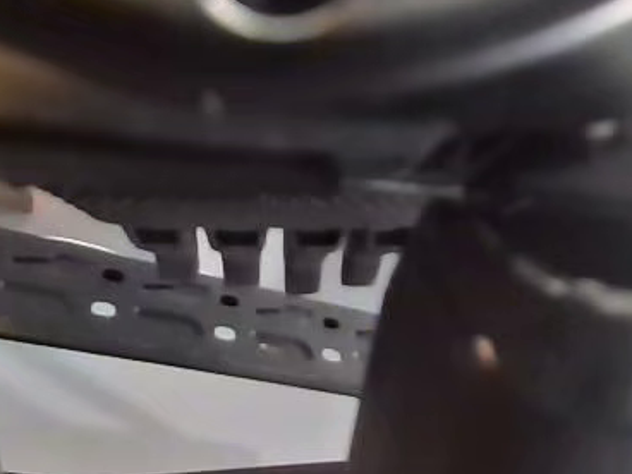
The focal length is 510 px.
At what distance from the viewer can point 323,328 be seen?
273mm

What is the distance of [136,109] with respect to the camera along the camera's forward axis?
0.049 m

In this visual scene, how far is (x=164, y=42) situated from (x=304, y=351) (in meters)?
0.226

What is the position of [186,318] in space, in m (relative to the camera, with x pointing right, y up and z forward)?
(-0.064, -0.040, 0.247)

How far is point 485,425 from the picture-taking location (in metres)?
0.049

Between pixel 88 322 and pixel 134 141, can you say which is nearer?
pixel 134 141

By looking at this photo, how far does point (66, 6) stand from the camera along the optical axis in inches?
1.81

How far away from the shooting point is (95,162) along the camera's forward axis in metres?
0.055

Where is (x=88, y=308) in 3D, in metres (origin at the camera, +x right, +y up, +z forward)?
(-0.105, -0.033, 0.231)

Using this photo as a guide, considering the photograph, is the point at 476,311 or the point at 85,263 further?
the point at 85,263

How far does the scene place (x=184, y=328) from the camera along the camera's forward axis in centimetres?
24.3

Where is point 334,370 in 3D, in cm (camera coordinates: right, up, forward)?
(1.0, -6.9, 26.1)

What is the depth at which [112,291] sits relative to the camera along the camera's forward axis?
24.0 cm

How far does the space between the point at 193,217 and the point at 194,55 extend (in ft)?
0.085

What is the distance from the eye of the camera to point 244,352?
247mm

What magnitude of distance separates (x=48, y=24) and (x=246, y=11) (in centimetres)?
1.7

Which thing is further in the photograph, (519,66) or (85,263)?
(85,263)

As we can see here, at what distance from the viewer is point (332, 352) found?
266mm

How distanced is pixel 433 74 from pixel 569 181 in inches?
0.76

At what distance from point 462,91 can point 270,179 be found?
0.020 metres
